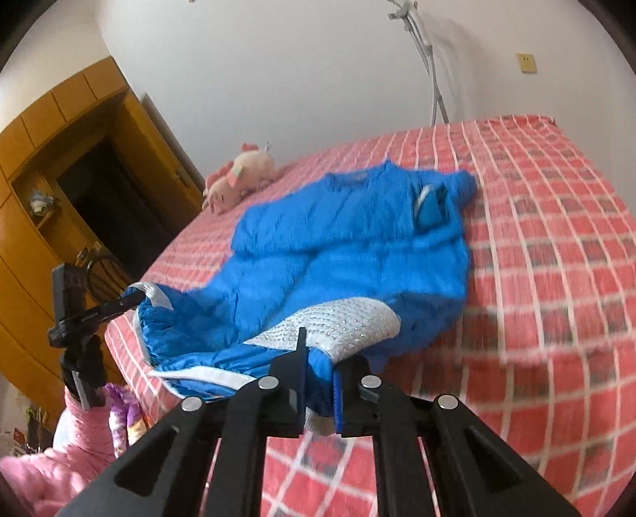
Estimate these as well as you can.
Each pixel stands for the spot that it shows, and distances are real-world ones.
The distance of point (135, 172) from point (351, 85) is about 7.5ft.
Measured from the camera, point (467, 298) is 0.8ft away.
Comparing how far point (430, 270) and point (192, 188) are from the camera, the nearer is point (430, 270).
